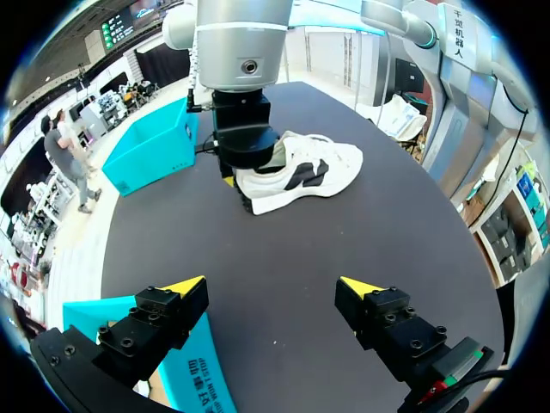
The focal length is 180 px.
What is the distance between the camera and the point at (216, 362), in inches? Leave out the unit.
7.7

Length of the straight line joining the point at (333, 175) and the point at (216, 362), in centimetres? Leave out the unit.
40.1

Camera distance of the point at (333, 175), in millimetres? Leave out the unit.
353

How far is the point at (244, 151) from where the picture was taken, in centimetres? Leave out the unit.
19.0

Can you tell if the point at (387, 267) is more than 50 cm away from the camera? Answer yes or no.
No.

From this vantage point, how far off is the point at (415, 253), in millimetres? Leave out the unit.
273

